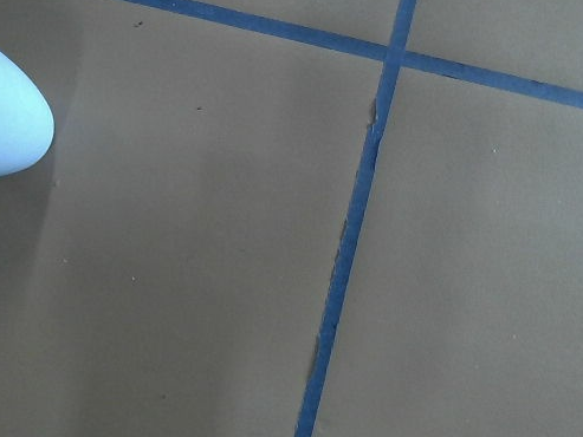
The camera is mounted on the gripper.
Between the surface at (94, 143) and the surface at (98, 436), the distance is 17.9cm.
The camera depth at the surface at (373, 220) is 33.7cm.
The surface at (274, 302) lies at roughly 33.5cm from the camera.
